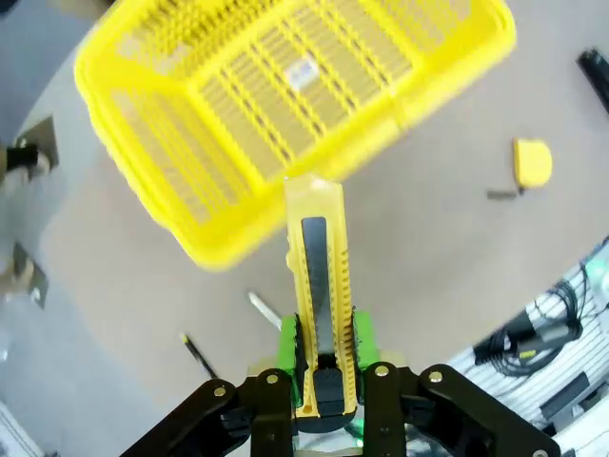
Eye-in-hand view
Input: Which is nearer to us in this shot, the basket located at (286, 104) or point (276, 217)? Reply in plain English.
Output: Of the basket located at (286, 104) and point (276, 217), the camera is closer to point (276, 217).
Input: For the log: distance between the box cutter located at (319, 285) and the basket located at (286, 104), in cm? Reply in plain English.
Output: In the real scene, the box cutter located at (319, 285) and the basket located at (286, 104) are separated by 35.1 cm, point to point.
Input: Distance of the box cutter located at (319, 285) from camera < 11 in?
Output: Yes
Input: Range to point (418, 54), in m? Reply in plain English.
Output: Point (418, 54) has a depth from the camera of 0.381 m.
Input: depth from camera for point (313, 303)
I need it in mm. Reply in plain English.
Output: The z-distance from the camera to point (313, 303) is 133 mm.
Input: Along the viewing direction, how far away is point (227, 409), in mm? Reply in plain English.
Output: From the lens, point (227, 409) is about 97 mm away.
